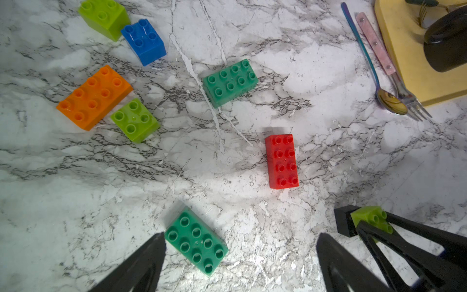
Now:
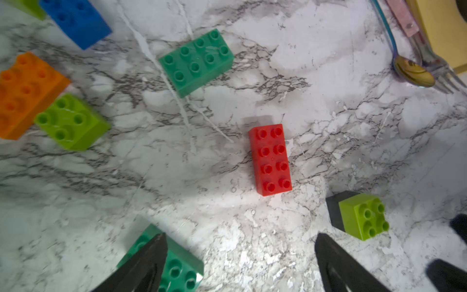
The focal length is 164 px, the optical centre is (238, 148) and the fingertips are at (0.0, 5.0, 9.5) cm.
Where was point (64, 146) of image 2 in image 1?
[130, 138]
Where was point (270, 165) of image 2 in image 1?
[282, 165]
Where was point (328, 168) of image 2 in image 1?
[325, 173]
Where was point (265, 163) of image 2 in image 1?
[279, 163]
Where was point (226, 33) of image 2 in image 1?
[251, 61]
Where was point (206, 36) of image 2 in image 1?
[239, 64]
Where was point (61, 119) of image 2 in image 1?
[131, 117]
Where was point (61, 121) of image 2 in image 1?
[131, 118]
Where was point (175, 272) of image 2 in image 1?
[207, 244]
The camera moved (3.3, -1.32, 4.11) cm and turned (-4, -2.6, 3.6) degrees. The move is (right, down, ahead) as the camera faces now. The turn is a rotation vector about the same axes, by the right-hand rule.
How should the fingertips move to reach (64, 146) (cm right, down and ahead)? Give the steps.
In image 1: (130, 138)
Lens distortion: small
Without the rotation = (130, 138) rotated by (4, 2.6, -3.6) degrees = (139, 133)
Parallax in x = 139 - 64 = 75 px
Pixels from centre = 139 - 238 = -99 px
Depth = (focal length · move right - pixels from centre · move ahead) / parallax = (164 · 3.3 - (-99) · 4.11) / 75 = (541.2 - (-406.89)) / 75 = 948.09 / 75 = 12.6 cm
Right of the camera = (x - centre x) · depth / focal length = (64 - 238) · 12.6 / 164 = -13.4 cm
Down from the camera = (y - centre y) · depth / focal length = (146 - 148) · 12.6 / 164 = -0.2 cm
Offset = (right, down, depth) - fingertips = (-13.4, -0.2, 12.6) - (0.0, 5.0, 9.5) = (-13.4, -5.2, 3.1) cm
If I closed now, would that point be between the fingertips? no
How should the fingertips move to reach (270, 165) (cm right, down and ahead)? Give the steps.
In image 1: (282, 165)
Lens distortion: small
Without the rotation = (282, 165) rotated by (4, 2.6, -3.6) degrees = (291, 151)
Parallax in x = 291 - 270 = 21 px
Pixels from centre = 291 - 238 = 53 px
Depth = (focal length · move right - pixels from centre · move ahead) / parallax = (164 · 3.3 - 53 · 4.11) / 21 = (541.2 - 217.83) / 21 = 323.37 / 21 = 15.4 cm
Right of the camera = (x - centre x) · depth / focal length = (270 - 238) · 15.4 / 164 = 3.0 cm
Down from the camera = (y - centre y) · depth / focal length = (165 - 148) · 15.4 / 164 = 1.6 cm
Offset = (right, down, depth) - fingertips = (3.0, 1.6, 15.4) - (0.0, 5.0, 9.5) = (3.0, -3.4, 5.9) cm
If I closed now, would that point be between the fingertips? no
